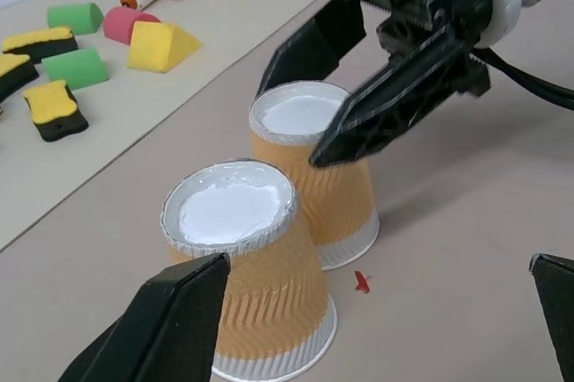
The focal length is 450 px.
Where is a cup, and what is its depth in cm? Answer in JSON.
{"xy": [236, 207], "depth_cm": 17.1}
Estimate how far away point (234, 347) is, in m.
0.19
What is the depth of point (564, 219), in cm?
27.0
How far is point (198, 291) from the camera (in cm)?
8.2
